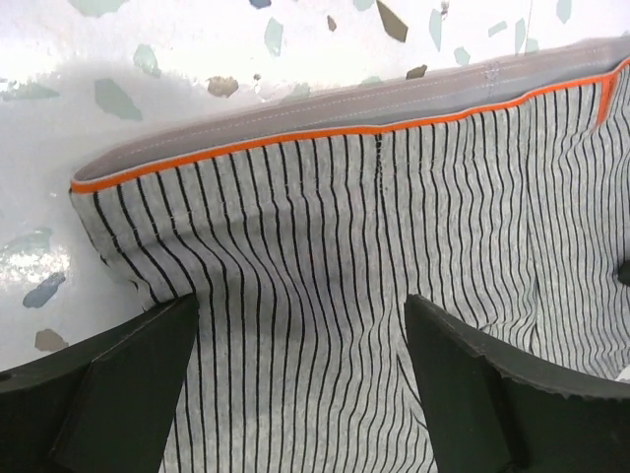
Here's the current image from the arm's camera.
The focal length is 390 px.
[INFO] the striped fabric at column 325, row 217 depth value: 15.5 centimetres
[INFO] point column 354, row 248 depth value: 16.6 centimetres
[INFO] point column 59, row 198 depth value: 12.4 centimetres
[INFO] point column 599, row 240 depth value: 23.8 centimetres
